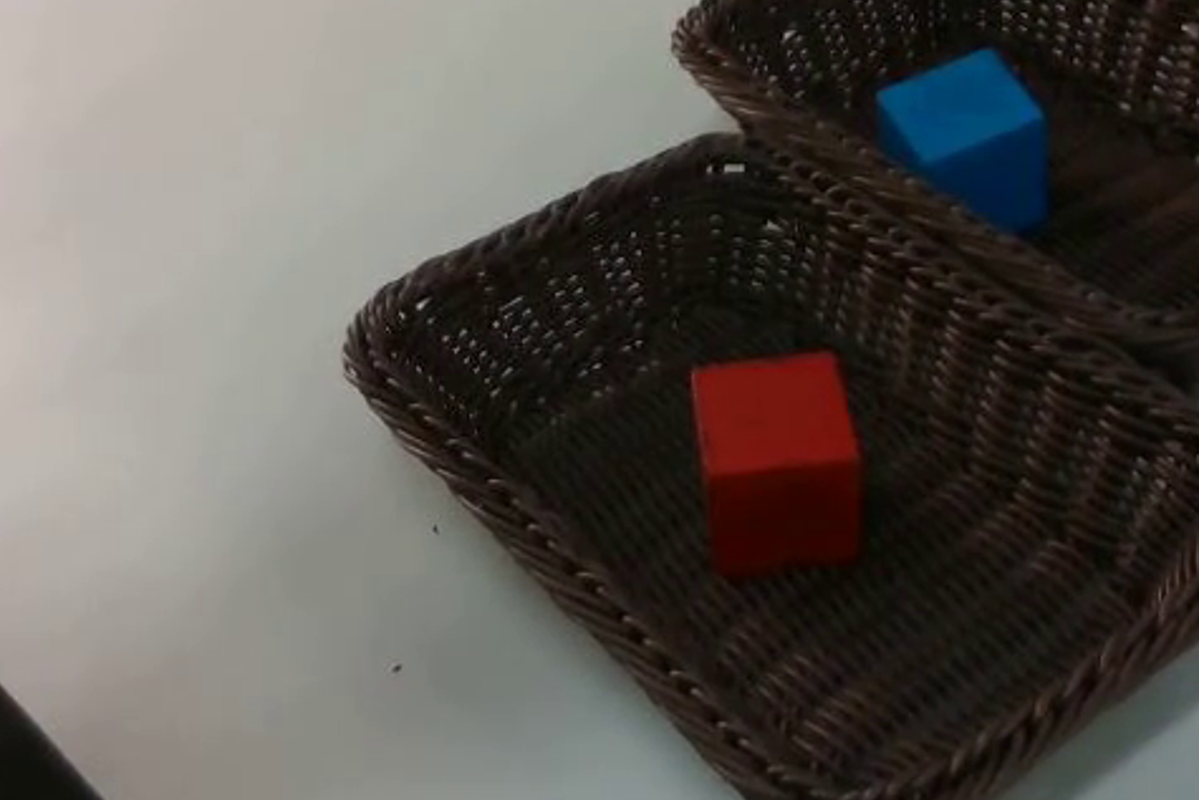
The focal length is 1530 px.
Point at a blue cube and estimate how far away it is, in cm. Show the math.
Location: (960, 122)
Edge pixels: (907, 79), (1045, 176)
Span in the image = sqrt((1045 - 907)^2 + (176 - 79)^2) = 169 px
True span: about 6.7 cm
Depth = focal length * true span / span in the image = 1530 * 6.7 / 169 = 60.7 cm
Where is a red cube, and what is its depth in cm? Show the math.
Location: (781, 455)
Edge pixels: (769, 360), (791, 564)
Span in the image = sqrt((791 - 769)^2 + (564 - 360)^2) = 205 px
True span: about 6.8 cm
Depth = focal length * true span / span in the image = 1530 * 6.8 / 205 = 50.8 cm
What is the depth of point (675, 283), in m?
0.606
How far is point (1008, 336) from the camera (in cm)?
51.4
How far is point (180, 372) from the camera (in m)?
0.626
